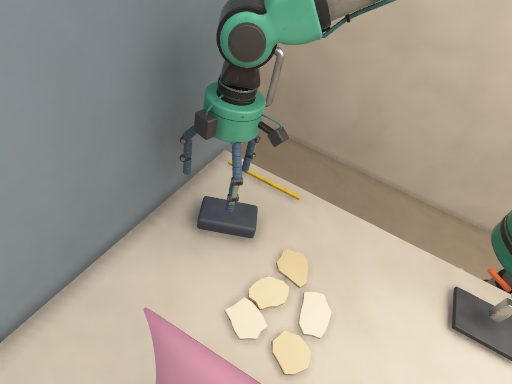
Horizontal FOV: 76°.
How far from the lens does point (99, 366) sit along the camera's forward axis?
49.7 centimetres

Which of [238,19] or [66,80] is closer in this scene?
[66,80]

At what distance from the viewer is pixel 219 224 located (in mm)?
702

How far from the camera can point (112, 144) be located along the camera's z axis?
50.8 centimetres

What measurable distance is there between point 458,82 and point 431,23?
351 mm

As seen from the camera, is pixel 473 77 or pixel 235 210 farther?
pixel 473 77

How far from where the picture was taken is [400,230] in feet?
6.604

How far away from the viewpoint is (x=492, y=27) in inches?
62.92

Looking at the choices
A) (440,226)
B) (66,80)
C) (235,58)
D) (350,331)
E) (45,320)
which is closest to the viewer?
(66,80)

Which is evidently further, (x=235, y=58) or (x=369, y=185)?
(x=369, y=185)

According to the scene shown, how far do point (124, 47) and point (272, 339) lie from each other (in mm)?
522

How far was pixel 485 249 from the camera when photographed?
205.0cm

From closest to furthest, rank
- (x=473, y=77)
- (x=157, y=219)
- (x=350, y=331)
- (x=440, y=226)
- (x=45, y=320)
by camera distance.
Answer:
(x=45, y=320), (x=350, y=331), (x=157, y=219), (x=473, y=77), (x=440, y=226)

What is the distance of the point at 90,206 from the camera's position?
1.740ft

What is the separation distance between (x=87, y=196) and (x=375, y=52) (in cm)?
187.5

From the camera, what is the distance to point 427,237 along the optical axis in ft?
6.621

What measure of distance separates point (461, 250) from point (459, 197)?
14.15 inches

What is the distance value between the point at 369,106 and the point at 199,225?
1732 millimetres

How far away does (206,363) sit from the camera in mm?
260

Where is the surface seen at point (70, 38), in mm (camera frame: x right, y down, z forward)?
(-207, -172, 364)

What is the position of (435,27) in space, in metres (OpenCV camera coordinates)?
(0.938, -0.860, 1.703)

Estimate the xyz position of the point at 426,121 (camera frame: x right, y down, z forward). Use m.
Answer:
(1.034, -0.427, 1.975)

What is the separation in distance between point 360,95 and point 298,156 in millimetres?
577
